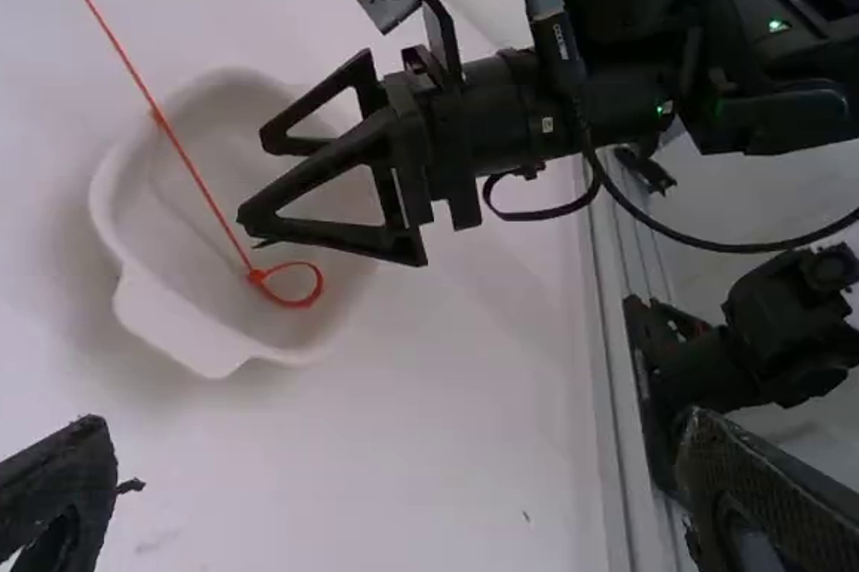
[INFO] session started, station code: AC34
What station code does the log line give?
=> The log line gives the station code AC34.
Is the bowl at pixel (153, 320) on the left or right of the gripper as seen in the photo?
=> The bowl at pixel (153, 320)? left.
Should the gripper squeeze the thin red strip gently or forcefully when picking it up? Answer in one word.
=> Gently
What distance along the pointing axis separates the jaws from the bowl at pixel (153, 320)?
=> About 0.124 m along the axis.
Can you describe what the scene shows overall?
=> A black robot arm with an open-framed gripper reaches over a white container on a white surface. A thin red strip with a loop at one end lies across the container. More black robot parts are visible on the right, and dark gripper fingers show at the lower corners.
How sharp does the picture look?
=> The picture is somewhat soft and grainy, though the main shapes are still clear.
